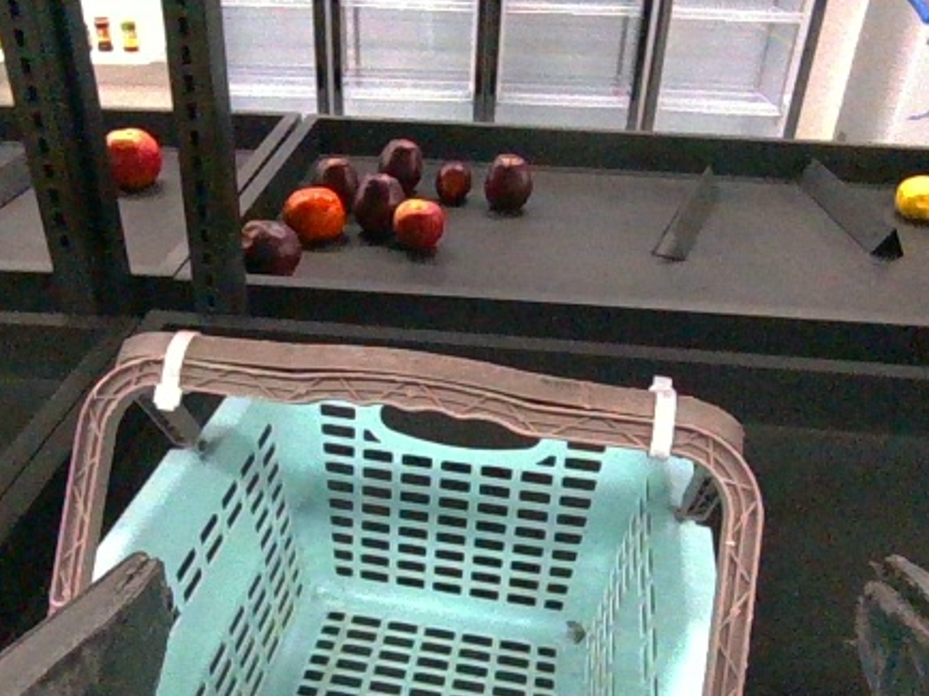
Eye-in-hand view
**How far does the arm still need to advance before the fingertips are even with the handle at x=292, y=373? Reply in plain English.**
In the gripper's forward direction, the gap from the tips to the handle at x=292, y=373 measures 24 cm.

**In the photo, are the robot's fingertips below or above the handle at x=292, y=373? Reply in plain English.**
The robot's fingertips appear below the handle at x=292, y=373 in the photo.

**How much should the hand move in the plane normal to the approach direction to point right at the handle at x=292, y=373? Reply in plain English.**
The sideways and vertical offset from the gripper's axis to the handle at x=292, y=373 is 7 cm left and 10 cm down.

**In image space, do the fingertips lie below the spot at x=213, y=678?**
No.

